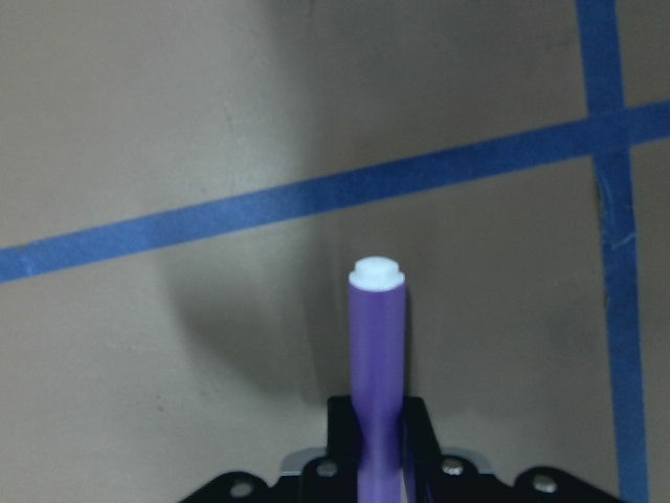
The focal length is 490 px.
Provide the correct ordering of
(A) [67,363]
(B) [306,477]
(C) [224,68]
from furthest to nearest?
(A) [67,363], (C) [224,68], (B) [306,477]

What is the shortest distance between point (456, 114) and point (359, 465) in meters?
0.11

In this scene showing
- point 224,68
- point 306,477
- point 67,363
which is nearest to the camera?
point 306,477

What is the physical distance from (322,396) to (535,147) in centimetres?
10.4

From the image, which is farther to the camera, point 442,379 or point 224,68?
point 442,379

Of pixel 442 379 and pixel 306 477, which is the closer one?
pixel 306 477

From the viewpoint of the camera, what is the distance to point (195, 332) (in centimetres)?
15.9

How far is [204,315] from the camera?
6.20 inches

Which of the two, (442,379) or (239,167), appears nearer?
(239,167)

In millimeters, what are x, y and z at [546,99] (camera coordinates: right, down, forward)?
(57, -43, 136)

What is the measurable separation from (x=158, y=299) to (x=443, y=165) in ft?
0.32

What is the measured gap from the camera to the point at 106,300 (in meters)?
0.15

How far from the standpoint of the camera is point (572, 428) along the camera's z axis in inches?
6.63

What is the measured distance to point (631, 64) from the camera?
0.435 feet

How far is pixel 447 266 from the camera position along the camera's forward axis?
0.500 ft

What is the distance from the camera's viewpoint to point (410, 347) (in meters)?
0.16

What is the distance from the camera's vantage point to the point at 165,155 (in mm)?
141

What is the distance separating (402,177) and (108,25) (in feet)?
0.30

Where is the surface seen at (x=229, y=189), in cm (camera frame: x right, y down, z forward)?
(-3.3, -1.9, 14.4)

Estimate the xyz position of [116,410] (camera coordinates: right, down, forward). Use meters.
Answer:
(-0.077, 0.054, 0.167)

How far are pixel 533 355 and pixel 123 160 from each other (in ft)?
0.47

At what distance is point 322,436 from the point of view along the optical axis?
170 mm
